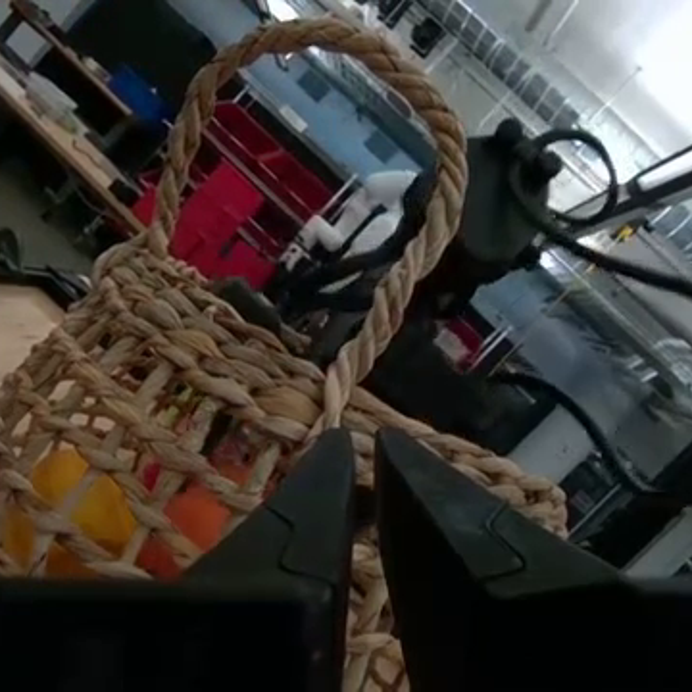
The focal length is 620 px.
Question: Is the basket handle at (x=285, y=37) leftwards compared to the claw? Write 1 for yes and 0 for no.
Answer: 1

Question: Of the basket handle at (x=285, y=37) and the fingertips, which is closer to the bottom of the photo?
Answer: The fingertips are closer to the bottom edge than the basket handle at (x=285, y=37).

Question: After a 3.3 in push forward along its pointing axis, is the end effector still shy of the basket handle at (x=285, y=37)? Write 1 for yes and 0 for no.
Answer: 1

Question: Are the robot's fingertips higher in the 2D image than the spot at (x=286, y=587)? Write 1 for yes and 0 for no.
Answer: 1.

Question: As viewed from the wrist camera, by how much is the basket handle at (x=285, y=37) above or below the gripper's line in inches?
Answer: I'd say 3.3 in up.

